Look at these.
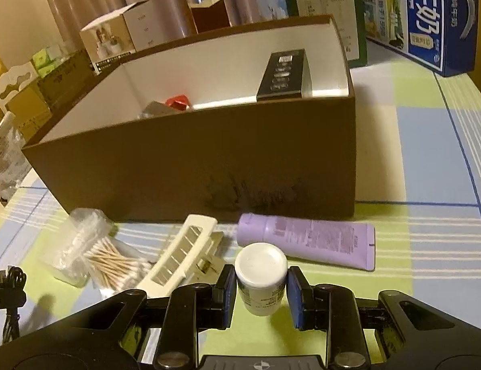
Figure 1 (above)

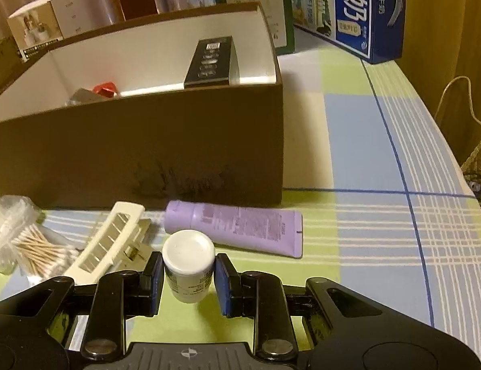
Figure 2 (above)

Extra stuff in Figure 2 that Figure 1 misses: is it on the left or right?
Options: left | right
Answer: right
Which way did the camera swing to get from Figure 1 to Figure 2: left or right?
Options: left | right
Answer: right
